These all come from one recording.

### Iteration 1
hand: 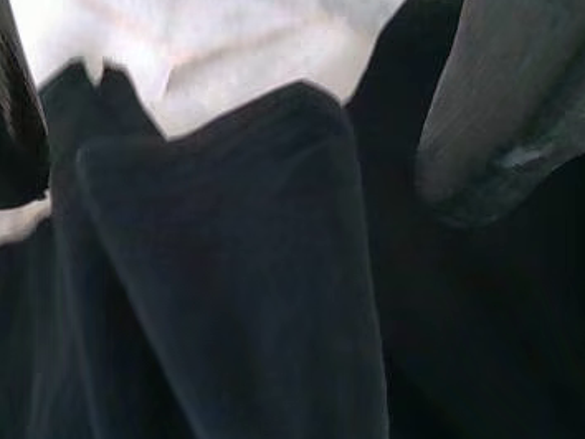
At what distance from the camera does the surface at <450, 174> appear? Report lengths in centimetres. roughly 9.5 cm

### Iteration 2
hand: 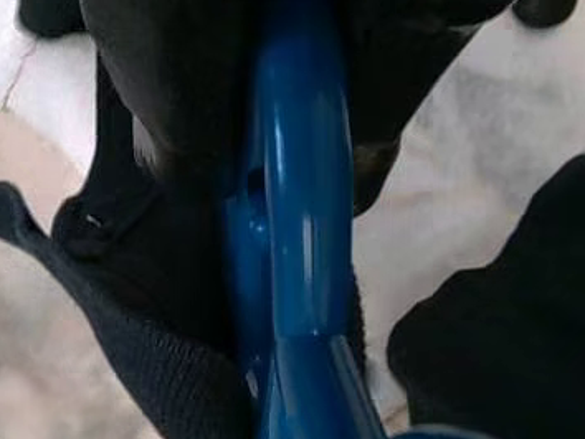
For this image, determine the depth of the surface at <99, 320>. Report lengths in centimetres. roughly 10.1 cm
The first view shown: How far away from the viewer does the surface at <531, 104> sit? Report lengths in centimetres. roughly 7.4 cm

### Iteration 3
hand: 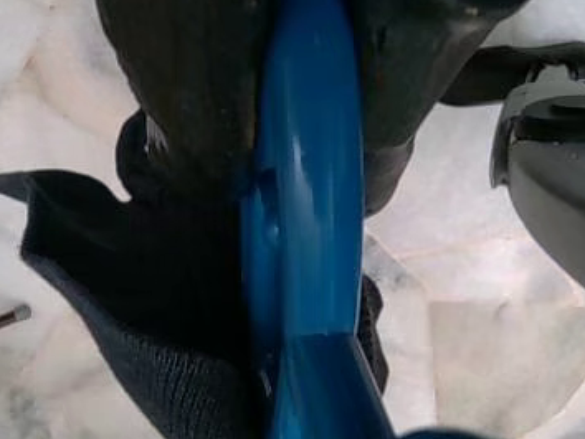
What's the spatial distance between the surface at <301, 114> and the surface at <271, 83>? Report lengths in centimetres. roughly 0.4 cm
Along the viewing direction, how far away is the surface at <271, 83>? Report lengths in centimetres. roughly 6.4 cm
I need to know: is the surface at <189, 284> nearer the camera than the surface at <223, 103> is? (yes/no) no
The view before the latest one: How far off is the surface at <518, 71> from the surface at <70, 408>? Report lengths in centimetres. roughly 53.3 cm
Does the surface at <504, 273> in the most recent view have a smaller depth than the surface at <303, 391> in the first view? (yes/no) no
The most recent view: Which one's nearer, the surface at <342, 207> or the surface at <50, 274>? the surface at <342, 207>
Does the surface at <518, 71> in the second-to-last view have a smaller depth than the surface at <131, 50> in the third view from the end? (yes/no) yes
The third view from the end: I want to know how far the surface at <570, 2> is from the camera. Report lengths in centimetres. roughly 6.5 cm
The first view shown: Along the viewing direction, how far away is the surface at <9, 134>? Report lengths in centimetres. roughly 7.7 cm
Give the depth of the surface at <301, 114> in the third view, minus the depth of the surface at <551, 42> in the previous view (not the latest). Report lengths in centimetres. -60.8 cm
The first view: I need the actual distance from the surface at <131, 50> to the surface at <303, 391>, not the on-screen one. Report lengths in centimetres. roughly 83.6 cm
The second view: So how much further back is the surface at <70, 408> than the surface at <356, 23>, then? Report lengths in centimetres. roughly 54.4 cm
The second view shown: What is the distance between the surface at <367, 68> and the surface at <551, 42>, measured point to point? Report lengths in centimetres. roughly 66.3 cm
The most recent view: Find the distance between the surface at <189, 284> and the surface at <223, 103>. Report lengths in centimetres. roughly 3.7 cm
